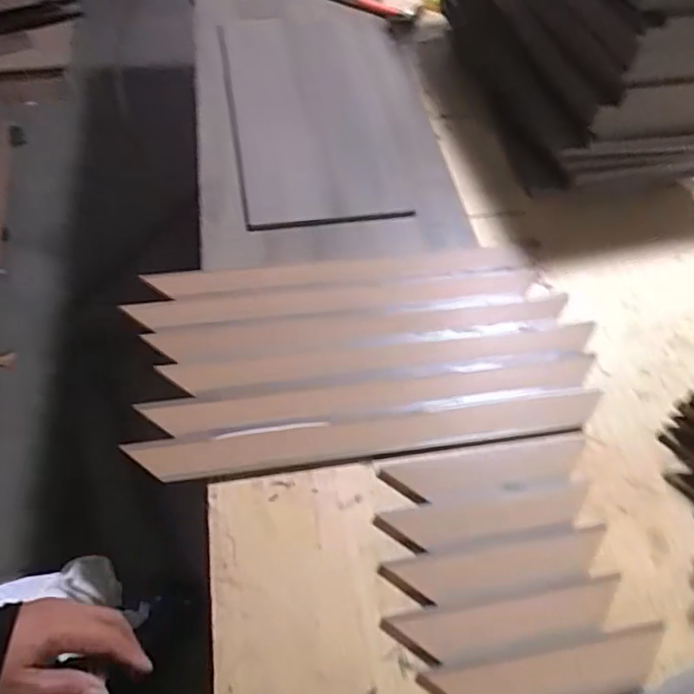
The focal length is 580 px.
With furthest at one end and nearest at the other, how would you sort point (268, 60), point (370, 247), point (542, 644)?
point (268, 60) > point (370, 247) > point (542, 644)

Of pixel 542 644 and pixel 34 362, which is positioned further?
pixel 34 362

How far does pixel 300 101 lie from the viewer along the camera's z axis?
118.4 cm

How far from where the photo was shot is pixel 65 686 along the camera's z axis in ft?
1.369

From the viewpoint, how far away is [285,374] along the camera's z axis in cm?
64.6

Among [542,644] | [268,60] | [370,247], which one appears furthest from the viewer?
[268,60]

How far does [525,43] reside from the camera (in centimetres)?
96.4

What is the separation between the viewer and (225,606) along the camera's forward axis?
524 millimetres

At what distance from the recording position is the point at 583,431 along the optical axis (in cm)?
62.8

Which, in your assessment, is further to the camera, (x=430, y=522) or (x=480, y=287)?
(x=480, y=287)

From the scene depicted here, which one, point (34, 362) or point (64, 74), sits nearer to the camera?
point (34, 362)

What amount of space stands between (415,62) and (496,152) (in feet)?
1.075

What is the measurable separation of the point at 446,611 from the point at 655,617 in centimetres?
19.2

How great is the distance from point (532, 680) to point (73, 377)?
1402 millimetres

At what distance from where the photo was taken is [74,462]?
59.95 inches

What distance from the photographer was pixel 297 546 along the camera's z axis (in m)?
0.553

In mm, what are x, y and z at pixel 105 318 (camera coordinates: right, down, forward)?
(-663, -80, 1591)

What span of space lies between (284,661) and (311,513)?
0.126 metres

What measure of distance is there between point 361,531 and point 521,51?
0.864 m

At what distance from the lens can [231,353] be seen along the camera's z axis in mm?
654

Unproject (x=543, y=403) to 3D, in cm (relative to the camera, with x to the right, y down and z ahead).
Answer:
(21.7, 6.2, 63.8)

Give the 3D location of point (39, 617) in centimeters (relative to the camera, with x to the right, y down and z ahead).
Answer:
(-22.5, 19.8, 43.3)

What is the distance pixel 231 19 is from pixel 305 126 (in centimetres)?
26.4
